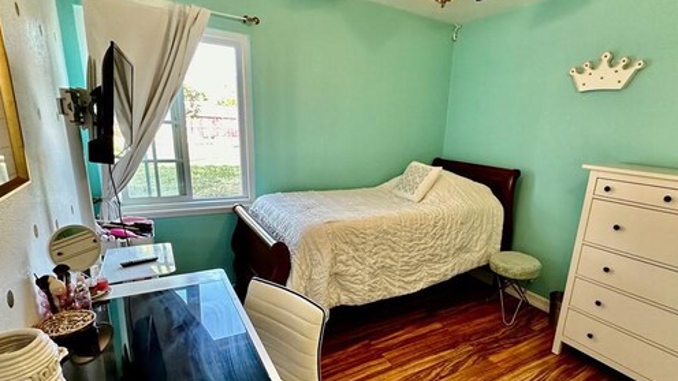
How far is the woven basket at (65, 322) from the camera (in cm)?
104.1
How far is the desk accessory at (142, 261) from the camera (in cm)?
171.0
